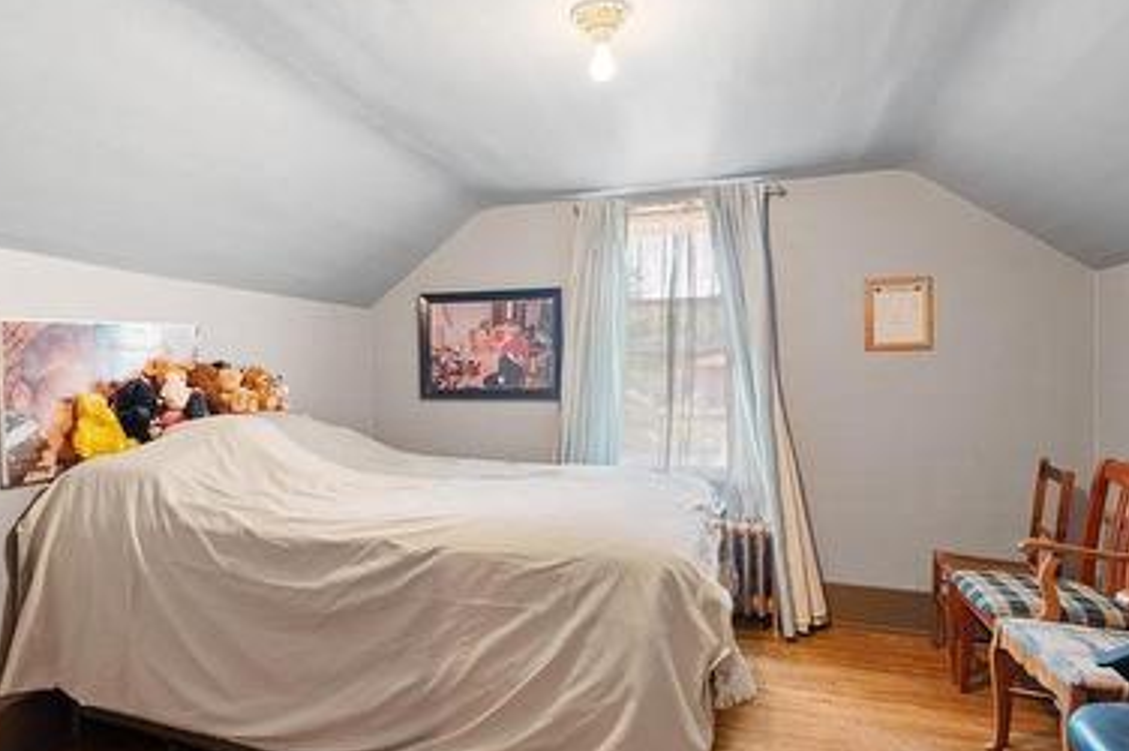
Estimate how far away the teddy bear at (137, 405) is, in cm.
250.0
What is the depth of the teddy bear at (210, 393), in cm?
281.6
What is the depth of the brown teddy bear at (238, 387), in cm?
285.9
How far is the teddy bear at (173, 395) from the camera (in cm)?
260.7
